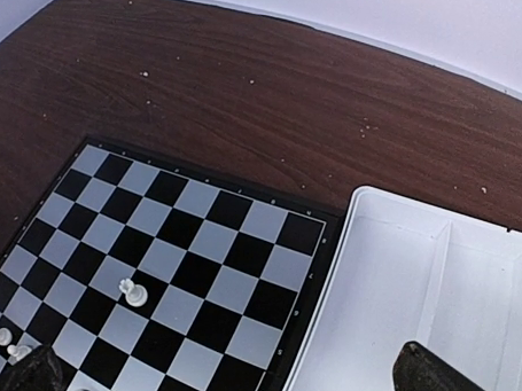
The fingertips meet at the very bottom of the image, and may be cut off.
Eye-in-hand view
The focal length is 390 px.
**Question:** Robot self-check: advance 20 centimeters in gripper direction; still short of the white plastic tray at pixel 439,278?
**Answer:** No

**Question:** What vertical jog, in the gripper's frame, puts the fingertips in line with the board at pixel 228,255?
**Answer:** Down: 10.0 centimeters

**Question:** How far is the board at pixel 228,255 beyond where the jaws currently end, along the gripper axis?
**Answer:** 18.8 centimeters

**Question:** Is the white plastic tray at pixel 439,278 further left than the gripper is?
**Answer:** No

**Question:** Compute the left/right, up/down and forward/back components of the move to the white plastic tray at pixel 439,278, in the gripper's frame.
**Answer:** Right: 15.9 centimeters, down: 8.9 centimeters, forward: 13.3 centimeters

